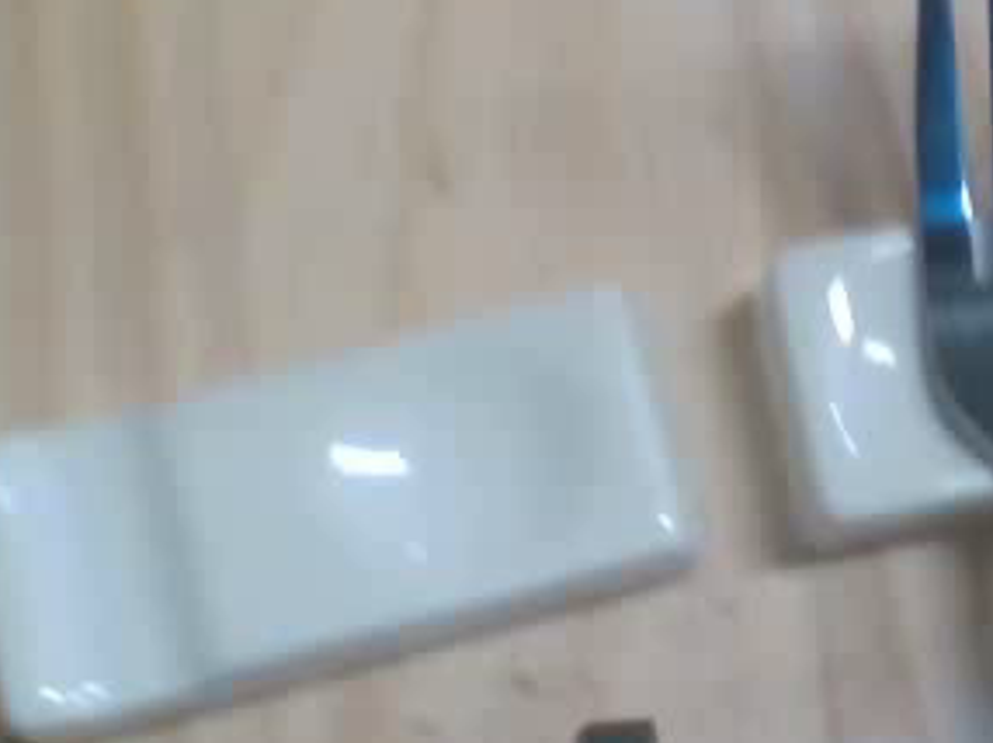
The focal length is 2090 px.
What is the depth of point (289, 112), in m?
0.247
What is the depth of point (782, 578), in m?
0.236
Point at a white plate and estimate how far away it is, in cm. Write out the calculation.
Pixel: (258, 532)
Opposite edges: (285, 374), (356, 657)
Span in pixels = √((356 - 285)² + (657 - 374)²) = 292 px
Physical span ≈ 3.1 cm
Depth = focal length × physical span / span in pixels = 2090 × 3.1 / 292 = 22.2 cm
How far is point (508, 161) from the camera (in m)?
0.246
